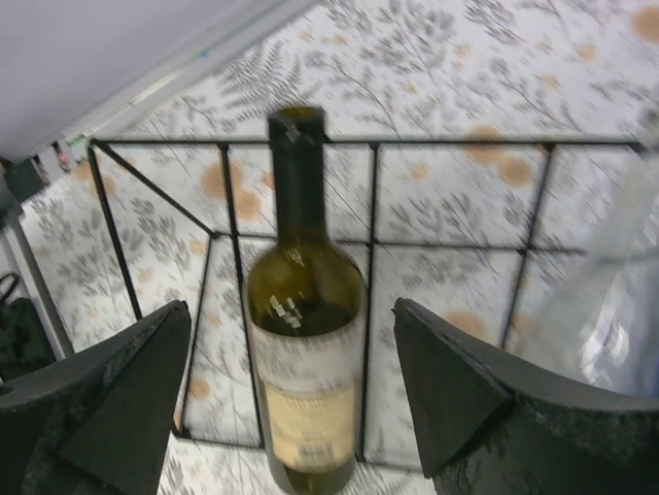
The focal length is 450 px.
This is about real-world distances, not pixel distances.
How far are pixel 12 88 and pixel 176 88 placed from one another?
0.188 metres

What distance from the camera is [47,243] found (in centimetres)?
47.4

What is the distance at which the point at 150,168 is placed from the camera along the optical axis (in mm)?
482

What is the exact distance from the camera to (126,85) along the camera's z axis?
0.576 metres

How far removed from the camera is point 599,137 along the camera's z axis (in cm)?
43.7

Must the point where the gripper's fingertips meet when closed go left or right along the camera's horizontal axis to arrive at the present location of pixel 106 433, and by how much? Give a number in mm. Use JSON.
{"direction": "left", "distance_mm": 29}

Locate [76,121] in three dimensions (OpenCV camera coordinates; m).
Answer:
(-0.328, -0.164, 0.551)

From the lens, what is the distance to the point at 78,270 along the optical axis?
462 mm

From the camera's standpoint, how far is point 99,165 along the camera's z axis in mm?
491

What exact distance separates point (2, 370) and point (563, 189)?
1.831 ft

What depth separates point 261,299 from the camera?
255mm

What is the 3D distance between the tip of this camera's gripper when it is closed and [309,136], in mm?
94

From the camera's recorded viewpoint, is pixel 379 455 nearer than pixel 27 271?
Yes

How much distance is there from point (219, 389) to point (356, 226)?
20.5cm

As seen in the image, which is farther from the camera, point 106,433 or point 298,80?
point 298,80

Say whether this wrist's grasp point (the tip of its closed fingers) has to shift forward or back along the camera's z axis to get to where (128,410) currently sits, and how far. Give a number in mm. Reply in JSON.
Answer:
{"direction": "back", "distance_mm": 59}

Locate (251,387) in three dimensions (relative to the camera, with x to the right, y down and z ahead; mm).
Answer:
(-74, 132, 414)

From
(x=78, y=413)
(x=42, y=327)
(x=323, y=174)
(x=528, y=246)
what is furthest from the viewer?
(x=42, y=327)

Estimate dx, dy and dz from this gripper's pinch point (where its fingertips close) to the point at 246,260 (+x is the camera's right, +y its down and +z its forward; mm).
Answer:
(-71, -7, 296)

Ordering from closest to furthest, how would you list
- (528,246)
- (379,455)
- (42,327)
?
1. (379,455)
2. (528,246)
3. (42,327)

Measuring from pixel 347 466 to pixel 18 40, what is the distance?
1.751ft

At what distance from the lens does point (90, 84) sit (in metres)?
0.545

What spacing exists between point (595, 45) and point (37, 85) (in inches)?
24.07

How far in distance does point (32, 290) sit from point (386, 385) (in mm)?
389

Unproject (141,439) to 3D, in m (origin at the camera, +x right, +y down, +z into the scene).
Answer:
(-0.043, 0.044, 0.097)

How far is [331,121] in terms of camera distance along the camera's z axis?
0.472 meters

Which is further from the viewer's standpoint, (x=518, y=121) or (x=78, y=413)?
(x=518, y=121)
